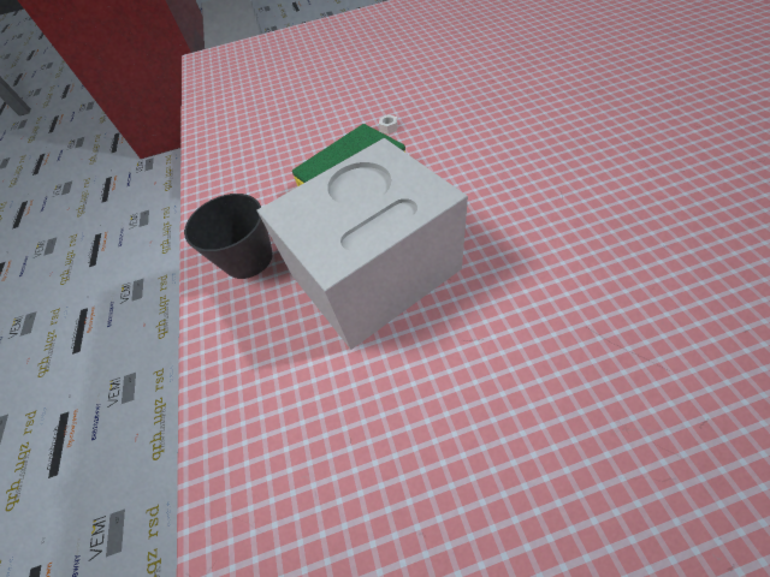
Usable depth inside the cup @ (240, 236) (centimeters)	4.3cm
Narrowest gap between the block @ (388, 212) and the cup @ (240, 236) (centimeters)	1.9cm
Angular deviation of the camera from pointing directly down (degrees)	35°
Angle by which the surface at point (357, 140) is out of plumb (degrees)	90°
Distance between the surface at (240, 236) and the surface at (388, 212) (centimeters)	16.6cm
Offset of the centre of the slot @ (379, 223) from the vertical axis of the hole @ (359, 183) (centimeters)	4.2cm
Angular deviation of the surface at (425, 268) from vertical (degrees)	0°
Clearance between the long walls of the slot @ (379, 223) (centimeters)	1.8cm
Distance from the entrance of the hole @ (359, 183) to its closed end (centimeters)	0.5cm
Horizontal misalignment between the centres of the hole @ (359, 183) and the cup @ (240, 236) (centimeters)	11.5cm
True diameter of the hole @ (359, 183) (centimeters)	4.5cm
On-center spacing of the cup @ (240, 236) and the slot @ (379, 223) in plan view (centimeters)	13.7cm
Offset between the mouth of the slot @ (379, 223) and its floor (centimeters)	0.3cm
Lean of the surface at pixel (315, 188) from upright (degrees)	90°
